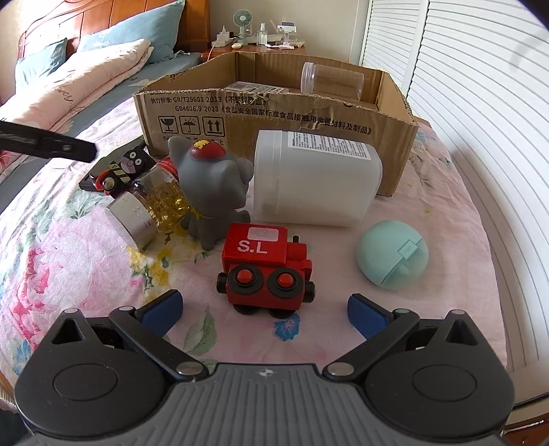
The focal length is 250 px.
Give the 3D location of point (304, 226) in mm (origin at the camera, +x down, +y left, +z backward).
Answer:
(-7, -28, -189)

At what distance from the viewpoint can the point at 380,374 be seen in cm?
5.2

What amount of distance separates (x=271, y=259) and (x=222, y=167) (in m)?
0.056

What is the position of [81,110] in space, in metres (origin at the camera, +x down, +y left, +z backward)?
(-0.407, 0.602, -0.595)

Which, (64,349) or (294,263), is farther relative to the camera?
(294,263)

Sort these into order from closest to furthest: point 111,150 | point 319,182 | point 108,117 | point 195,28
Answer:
1. point 319,182
2. point 111,150
3. point 108,117
4. point 195,28

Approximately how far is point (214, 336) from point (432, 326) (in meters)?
0.112

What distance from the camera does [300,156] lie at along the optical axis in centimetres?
14.9

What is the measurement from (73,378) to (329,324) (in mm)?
133

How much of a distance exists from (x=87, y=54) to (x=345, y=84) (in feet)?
4.235

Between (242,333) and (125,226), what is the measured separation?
0.097 m

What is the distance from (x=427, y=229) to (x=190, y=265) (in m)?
0.192

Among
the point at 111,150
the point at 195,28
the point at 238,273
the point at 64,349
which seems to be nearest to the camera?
the point at 64,349

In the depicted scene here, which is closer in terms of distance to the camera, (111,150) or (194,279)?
(194,279)

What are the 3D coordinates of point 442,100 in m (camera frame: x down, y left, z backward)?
(-0.315, -0.409, -0.425)

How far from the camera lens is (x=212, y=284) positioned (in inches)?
6.26

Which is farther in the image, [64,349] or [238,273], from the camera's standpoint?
[238,273]

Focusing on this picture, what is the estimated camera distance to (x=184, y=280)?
16.0 centimetres

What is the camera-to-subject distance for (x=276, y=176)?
15.6cm

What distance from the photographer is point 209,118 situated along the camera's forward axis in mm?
197

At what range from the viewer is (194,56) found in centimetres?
96.1

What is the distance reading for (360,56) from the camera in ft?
3.676

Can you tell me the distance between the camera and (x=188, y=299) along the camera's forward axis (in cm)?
15.1
